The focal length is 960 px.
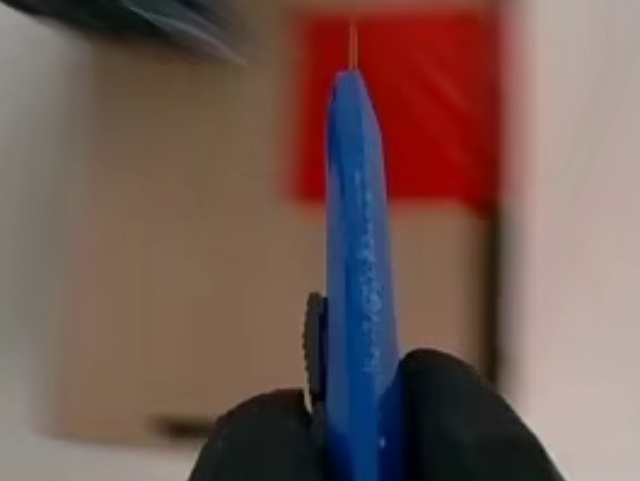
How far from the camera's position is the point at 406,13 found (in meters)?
0.203

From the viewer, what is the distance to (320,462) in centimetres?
7.6

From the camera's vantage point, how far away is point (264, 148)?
0.661 ft

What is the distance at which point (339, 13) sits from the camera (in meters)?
0.206

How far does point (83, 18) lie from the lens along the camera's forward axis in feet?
0.652

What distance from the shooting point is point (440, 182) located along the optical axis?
0.192 m

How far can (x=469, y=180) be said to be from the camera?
0.192 m

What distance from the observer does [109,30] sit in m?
0.202

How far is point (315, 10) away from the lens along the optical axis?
0.679 feet
